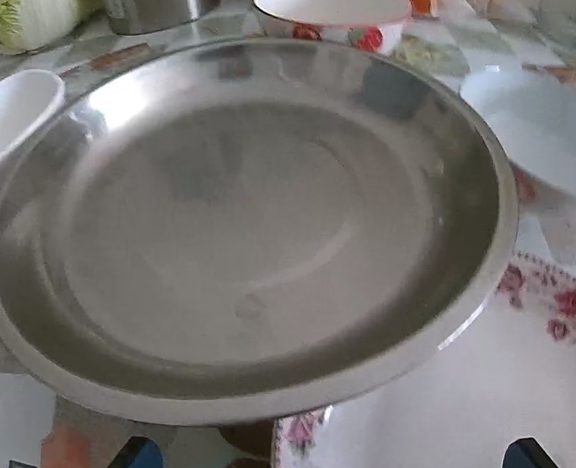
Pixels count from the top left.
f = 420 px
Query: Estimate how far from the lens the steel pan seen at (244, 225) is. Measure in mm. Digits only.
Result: 185
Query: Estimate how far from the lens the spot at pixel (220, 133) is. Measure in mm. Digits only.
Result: 226
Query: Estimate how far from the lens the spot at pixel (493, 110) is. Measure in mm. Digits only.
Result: 231
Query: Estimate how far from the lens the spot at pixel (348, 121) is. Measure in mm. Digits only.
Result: 229
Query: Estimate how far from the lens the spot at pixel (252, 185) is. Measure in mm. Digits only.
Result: 201
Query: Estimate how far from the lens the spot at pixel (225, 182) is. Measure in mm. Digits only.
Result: 202
